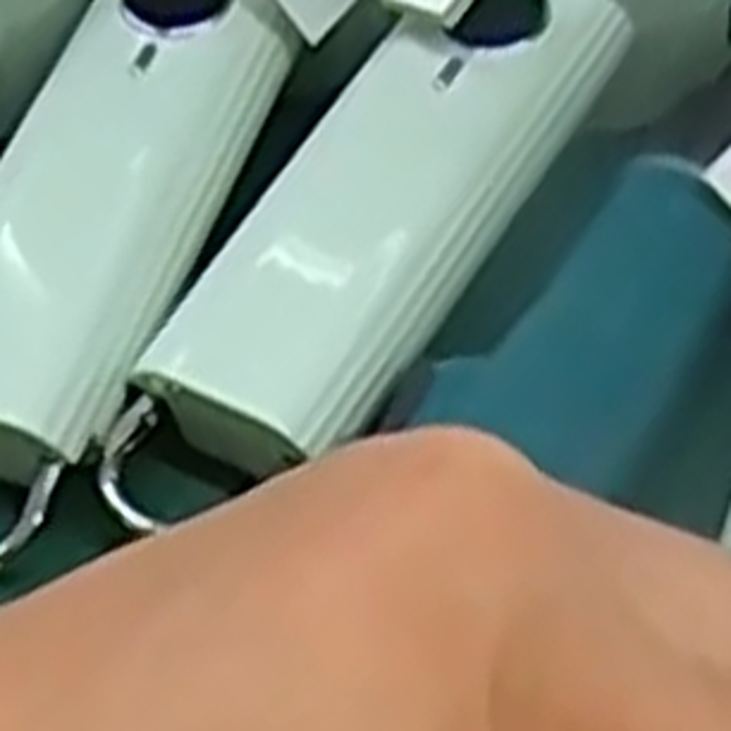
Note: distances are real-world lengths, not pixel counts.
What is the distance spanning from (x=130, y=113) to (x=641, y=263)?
99mm

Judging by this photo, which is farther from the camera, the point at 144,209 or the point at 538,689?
the point at 144,209

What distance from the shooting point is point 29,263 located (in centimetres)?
33.6

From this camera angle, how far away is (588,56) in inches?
14.23

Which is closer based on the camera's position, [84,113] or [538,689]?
[538,689]

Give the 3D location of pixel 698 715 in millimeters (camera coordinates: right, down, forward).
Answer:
(32, 33, 176)

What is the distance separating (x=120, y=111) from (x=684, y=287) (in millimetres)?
109

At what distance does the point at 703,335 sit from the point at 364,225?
0.212 ft

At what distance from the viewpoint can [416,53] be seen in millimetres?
359

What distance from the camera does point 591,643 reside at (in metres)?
0.168

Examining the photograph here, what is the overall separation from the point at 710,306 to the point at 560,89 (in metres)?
0.054

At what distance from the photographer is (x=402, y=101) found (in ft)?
1.165

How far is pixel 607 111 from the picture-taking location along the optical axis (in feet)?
1.265

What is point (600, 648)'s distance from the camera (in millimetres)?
169

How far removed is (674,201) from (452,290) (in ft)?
0.141

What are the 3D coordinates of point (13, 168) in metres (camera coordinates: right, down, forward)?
(-0.066, -0.037, 0.354)

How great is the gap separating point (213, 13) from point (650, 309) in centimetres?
10.5

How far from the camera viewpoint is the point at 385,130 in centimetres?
35.3

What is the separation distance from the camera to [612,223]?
34.0cm

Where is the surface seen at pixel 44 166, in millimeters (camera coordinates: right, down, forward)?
(-60, -37, 351)
